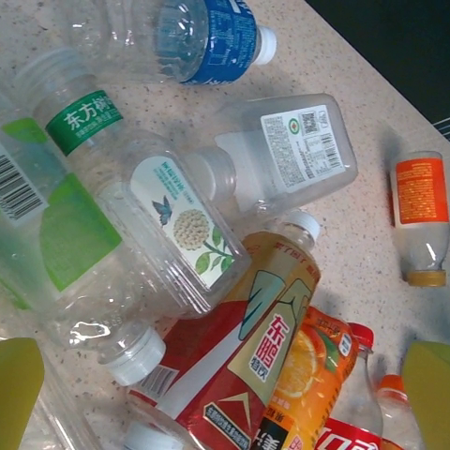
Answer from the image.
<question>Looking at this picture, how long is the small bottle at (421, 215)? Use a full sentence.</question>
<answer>At its longest, the small bottle at (421, 215) measures roughly 6.2in.</answer>
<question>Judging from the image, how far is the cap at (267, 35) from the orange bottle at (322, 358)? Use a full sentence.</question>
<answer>Measured in 3D, the distance from the cap at (267, 35) to the orange bottle at (322, 358) is 9.8in.</answer>
